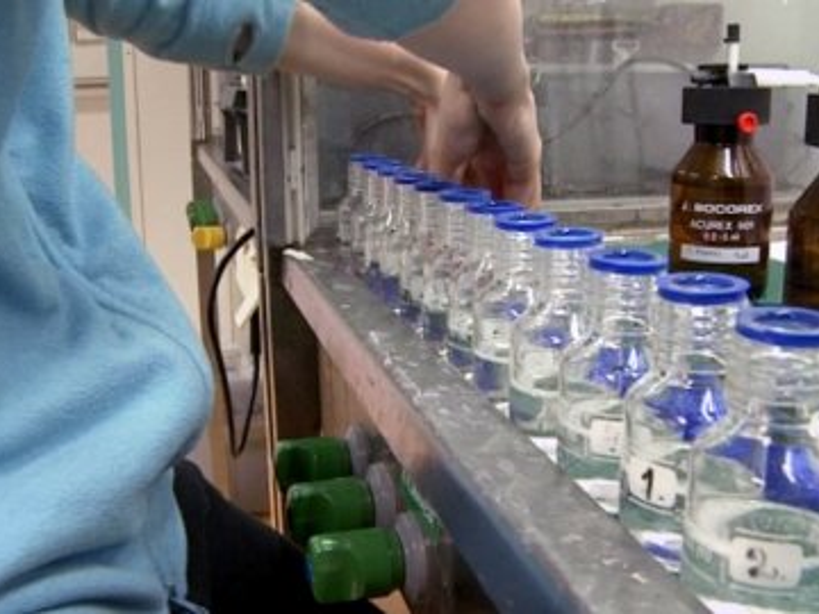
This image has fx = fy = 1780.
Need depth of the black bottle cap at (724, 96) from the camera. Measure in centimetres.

91.0 cm

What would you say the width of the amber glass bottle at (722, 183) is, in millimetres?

50 mm

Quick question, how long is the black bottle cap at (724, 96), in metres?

0.045 m

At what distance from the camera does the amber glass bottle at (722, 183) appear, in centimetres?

92.0 cm

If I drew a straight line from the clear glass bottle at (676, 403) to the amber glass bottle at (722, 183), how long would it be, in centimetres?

27.3 cm

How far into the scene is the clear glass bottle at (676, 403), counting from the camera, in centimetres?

67.4 cm

